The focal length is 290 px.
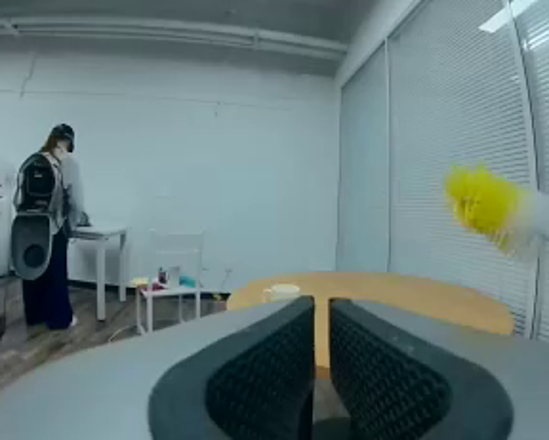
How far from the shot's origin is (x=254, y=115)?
3.027 m

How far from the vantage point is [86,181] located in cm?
286.0

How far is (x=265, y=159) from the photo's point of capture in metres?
3.043

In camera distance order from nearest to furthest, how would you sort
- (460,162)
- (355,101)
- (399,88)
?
(460,162)
(399,88)
(355,101)

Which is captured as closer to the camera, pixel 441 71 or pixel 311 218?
pixel 441 71

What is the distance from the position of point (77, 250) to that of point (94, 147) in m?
1.115

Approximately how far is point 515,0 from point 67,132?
2904 mm

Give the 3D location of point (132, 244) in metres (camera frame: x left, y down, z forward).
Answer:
(1.476, 0.289, 2.946)

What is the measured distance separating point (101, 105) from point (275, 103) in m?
1.967

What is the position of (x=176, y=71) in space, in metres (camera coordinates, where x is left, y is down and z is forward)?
(1.160, -1.635, 2.934)

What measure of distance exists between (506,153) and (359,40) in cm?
206.6

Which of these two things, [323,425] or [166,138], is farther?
[166,138]

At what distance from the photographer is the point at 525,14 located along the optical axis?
0.661m

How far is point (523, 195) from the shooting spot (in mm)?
170

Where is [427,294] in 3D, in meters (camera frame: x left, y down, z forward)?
(-0.591, 0.313, 1.044)

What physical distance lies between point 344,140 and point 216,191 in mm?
1437

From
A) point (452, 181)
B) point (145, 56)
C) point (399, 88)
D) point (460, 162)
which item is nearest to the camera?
point (452, 181)

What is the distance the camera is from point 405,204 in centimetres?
166.2

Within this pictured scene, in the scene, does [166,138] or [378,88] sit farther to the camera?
[166,138]

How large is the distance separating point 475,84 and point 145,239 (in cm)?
308.4

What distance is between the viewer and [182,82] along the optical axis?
294.4 cm

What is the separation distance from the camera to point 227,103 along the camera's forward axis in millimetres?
3000

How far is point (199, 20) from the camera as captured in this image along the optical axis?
2.744 metres
